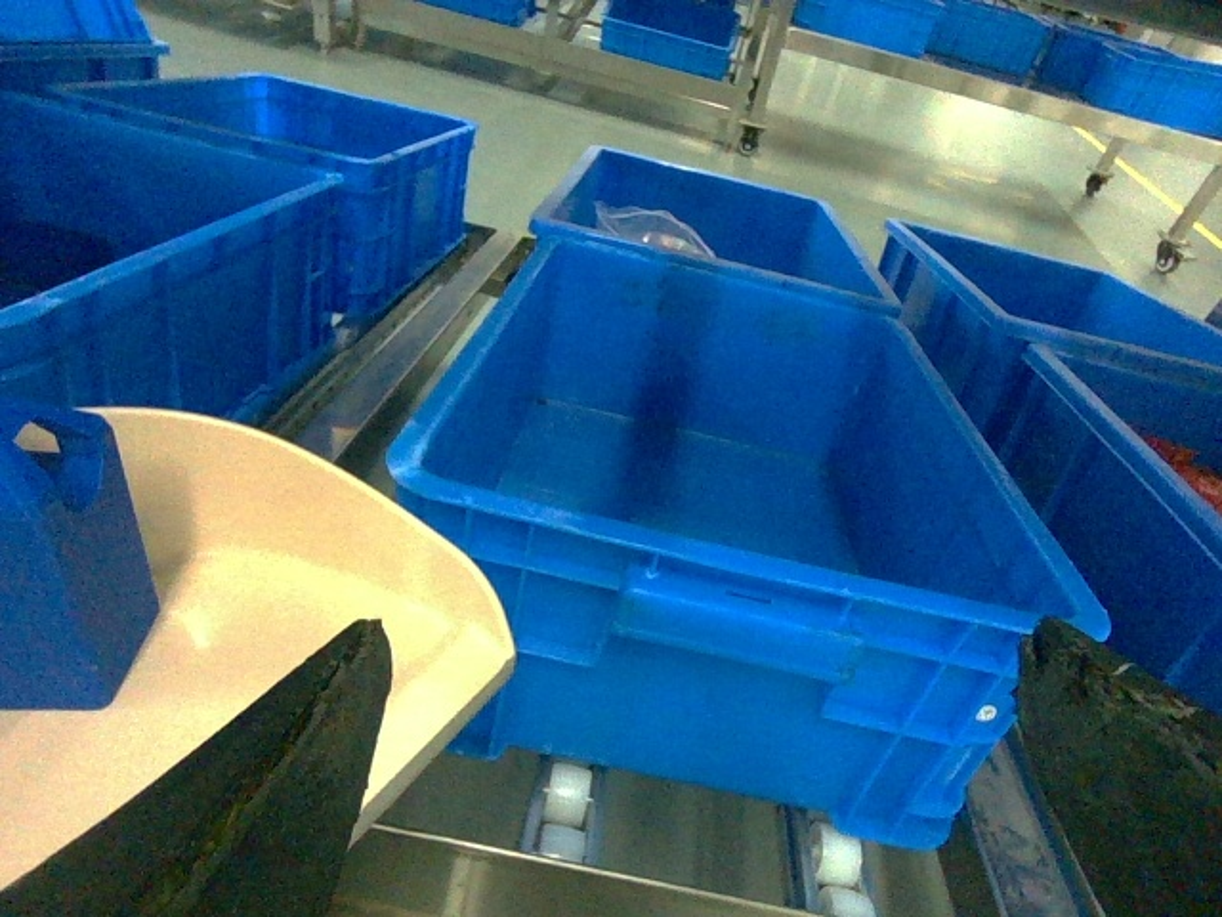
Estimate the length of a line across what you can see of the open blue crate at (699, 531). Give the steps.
Actual size ≈ 31.1 cm
Edge pixels: (388, 465), (1103, 617)
Size in pixels = √((1103 − 388)² + (617 − 465)²) = 731 px
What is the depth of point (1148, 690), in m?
0.084
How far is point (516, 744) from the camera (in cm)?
39.1
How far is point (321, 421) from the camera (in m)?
0.601
